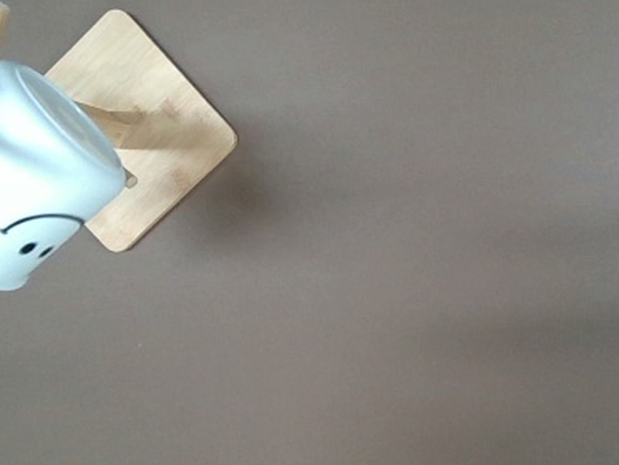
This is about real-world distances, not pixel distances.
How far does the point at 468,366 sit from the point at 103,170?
39.6cm

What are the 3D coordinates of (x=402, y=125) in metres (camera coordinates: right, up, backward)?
(0.086, 0.097, -0.592)

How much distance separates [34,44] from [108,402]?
0.34 meters

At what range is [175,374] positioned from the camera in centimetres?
62.7

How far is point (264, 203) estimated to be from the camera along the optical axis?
0.61 meters

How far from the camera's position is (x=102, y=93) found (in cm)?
61.1

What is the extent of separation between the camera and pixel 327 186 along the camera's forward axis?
60.2cm

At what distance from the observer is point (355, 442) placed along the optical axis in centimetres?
61.0

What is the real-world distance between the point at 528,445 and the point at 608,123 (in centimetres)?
31.3

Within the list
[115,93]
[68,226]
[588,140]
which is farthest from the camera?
[115,93]

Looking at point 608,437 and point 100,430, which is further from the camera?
point 100,430

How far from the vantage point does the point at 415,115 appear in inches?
23.23

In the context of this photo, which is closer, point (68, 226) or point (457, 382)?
point (68, 226)

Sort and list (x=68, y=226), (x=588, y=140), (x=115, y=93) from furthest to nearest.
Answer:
1. (x=115, y=93)
2. (x=588, y=140)
3. (x=68, y=226)

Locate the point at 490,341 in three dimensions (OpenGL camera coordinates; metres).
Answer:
(0.172, -0.103, -0.591)

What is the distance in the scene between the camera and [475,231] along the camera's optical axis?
588 mm

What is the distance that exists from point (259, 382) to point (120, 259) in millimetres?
176

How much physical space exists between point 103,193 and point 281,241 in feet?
0.94

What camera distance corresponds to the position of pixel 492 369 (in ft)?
1.94

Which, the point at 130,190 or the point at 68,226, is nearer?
the point at 68,226

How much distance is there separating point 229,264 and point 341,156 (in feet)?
0.47

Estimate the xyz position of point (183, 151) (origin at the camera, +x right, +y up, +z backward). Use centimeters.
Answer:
(-11.3, 7.2, -60.7)

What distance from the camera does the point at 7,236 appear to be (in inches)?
12.57
